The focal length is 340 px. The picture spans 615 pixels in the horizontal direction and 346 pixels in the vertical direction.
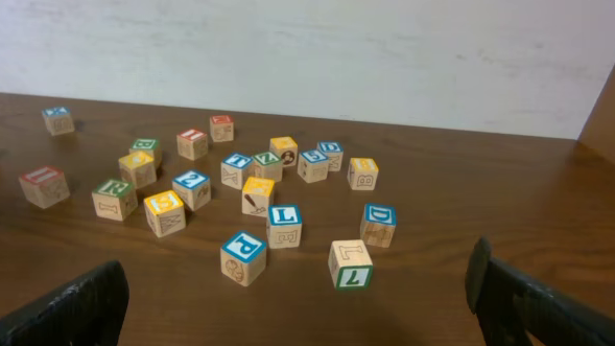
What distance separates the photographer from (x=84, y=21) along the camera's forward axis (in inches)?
20.62

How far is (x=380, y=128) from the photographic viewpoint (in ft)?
2.01

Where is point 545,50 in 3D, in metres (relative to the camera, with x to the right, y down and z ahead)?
(0.395, -0.203, 0.569)

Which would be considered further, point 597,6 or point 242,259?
point 597,6

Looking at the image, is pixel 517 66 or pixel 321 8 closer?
pixel 321 8

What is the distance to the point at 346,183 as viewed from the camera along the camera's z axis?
1.477ft

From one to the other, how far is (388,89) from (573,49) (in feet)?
1.00

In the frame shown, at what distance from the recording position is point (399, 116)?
627 mm

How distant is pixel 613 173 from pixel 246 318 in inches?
24.21

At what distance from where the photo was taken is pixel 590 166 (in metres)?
0.57

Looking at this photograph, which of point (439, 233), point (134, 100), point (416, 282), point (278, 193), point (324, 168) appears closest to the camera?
point (416, 282)

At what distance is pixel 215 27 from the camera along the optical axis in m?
0.54

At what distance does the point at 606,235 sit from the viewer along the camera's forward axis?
0.41 meters

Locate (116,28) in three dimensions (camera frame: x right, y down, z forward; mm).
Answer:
(-311, -235, 532)

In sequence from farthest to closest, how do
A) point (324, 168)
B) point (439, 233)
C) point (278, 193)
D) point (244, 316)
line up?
point (324, 168) > point (278, 193) > point (439, 233) > point (244, 316)

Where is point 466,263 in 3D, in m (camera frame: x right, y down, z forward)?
(0.160, 0.092, 0.347)

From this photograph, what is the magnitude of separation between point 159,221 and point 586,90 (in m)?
0.72

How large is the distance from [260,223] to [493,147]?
17.46 inches

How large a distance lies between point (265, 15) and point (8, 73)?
18.28 inches

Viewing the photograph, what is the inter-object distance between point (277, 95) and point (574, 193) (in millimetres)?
475

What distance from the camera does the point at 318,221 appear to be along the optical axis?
379 millimetres

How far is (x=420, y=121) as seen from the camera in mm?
633

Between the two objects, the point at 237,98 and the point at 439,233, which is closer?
the point at 439,233
